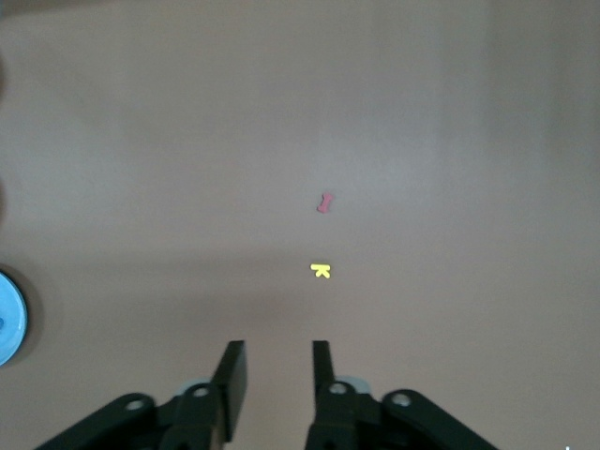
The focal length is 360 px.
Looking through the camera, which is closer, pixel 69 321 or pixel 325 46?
pixel 325 46

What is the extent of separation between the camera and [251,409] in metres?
0.65

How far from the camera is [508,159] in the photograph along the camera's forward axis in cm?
61.1

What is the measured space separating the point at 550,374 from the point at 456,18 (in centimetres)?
63.5

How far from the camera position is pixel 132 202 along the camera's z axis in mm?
639

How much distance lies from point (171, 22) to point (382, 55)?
1.204 feet

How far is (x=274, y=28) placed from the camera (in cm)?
61.2

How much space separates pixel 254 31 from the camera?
24.16 inches

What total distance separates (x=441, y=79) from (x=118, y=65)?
555 millimetres

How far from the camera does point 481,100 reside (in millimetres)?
607

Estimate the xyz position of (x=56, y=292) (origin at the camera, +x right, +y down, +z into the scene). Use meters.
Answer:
(-0.447, 0.121, 0.655)

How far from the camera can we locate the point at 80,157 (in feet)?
2.09

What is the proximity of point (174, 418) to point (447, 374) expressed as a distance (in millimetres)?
639

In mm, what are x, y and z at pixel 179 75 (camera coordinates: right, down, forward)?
(-211, -261, 623)

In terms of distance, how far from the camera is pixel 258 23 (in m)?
0.61
